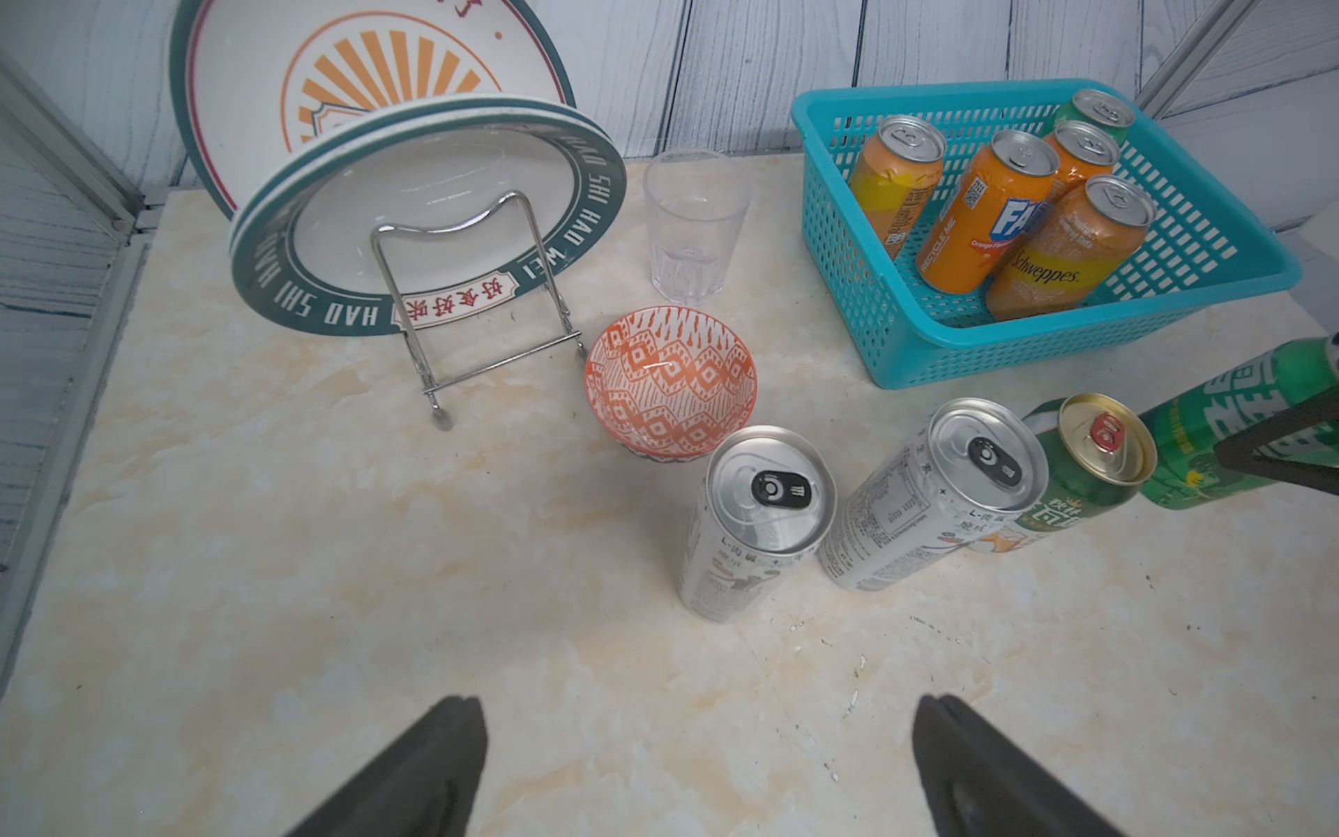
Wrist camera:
Depth to the bowl at pixel (671, 376), please.
1. 359 mm
2. 539 mm
3. 239 mm
4. 808 mm
=> 1
How far should the jaws open to grab the end orange can at pixel (1001, 193)?
1. 117 mm
2. 29 mm
3. 58 mm
4. 233 mm
=> 3
Distance, the white can at pixel (764, 513) to the bowl at pixel (671, 376)?
1. 193 mm
2. 23 mm
3. 47 mm
4. 95 mm
=> 1
